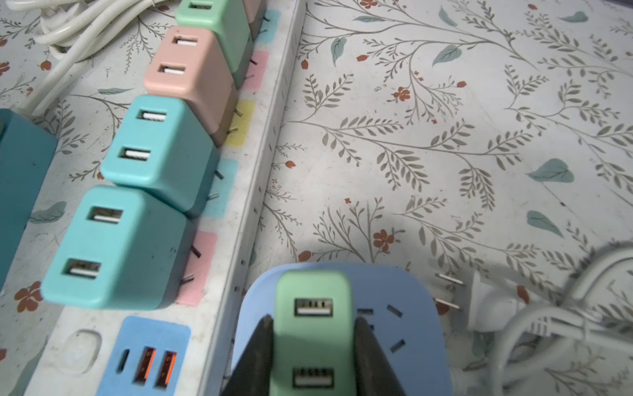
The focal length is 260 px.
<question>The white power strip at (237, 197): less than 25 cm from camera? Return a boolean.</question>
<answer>true</answer>
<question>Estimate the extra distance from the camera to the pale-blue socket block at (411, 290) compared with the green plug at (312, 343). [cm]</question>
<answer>It's 4.7 cm farther away.</answer>
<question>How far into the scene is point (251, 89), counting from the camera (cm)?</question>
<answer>The depth is 17.3 cm.</answer>
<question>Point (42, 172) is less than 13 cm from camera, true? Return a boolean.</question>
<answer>false</answer>
